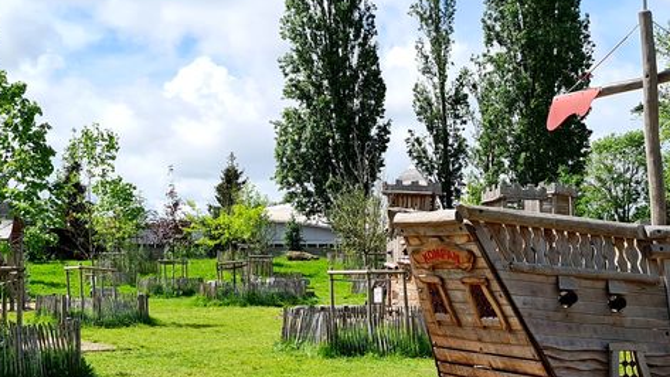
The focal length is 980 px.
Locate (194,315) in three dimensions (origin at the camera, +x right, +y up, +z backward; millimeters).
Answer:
(-3592, -3235, -25554)

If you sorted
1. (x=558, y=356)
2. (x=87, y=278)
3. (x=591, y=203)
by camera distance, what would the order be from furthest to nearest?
(x=591, y=203)
(x=87, y=278)
(x=558, y=356)

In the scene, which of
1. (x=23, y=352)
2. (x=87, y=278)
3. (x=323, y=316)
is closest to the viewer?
(x=23, y=352)

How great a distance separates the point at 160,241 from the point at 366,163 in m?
16.0

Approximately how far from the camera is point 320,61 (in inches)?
1713

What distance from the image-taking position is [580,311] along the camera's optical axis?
7873mm

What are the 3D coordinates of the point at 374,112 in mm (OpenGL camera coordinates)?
(1797, 3435, -44291)

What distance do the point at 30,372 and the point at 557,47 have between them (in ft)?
102

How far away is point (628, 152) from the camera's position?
65.9 m

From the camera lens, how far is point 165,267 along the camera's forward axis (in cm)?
4001

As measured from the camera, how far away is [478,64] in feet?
144

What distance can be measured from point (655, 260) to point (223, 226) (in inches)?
1583

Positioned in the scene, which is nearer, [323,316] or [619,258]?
[619,258]

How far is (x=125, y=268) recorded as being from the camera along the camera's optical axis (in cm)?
3657

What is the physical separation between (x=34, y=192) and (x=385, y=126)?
32082 millimetres

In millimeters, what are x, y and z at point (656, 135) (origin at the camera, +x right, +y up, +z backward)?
(3183, 528, -9680)

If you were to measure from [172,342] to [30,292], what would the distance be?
14.3m

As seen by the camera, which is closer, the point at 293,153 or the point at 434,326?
the point at 434,326

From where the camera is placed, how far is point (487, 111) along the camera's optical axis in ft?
135

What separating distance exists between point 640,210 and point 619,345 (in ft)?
196

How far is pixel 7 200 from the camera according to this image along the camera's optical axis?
1393cm

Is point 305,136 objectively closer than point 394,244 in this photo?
No

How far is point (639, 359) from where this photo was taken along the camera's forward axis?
318 inches
